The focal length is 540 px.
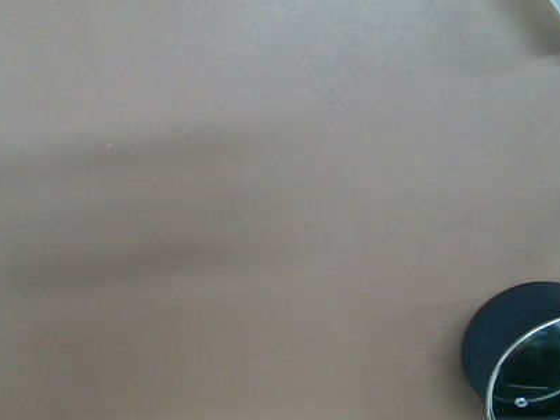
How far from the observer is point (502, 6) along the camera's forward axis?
507 mm

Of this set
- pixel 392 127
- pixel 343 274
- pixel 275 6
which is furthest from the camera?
pixel 343 274

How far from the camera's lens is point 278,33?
503mm

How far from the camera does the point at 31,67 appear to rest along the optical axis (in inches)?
19.70

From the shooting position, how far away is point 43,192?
0.53 m

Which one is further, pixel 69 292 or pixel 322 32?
pixel 69 292

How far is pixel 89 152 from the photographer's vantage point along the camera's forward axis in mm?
524

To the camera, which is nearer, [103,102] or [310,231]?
[103,102]

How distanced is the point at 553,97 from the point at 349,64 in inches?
7.76

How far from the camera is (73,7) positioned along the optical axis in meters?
0.49

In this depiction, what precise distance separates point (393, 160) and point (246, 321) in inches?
8.95

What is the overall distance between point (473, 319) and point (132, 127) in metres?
0.41

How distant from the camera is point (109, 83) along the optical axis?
1.665ft

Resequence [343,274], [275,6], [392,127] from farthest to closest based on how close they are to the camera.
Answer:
1. [343,274]
2. [392,127]
3. [275,6]

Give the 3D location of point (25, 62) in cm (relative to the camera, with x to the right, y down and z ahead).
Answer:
(-24.2, -14.0, 49.9)

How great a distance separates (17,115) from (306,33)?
0.29 meters

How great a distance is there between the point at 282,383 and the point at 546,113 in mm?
388

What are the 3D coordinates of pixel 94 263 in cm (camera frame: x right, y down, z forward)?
(-19.7, 5.7, 55.3)

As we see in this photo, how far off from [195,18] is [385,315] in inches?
14.09

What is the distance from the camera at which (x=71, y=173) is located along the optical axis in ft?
1.73

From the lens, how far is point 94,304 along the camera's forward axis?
564mm

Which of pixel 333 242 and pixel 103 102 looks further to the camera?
pixel 333 242

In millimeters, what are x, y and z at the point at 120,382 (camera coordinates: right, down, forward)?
(-182, 197, 590)
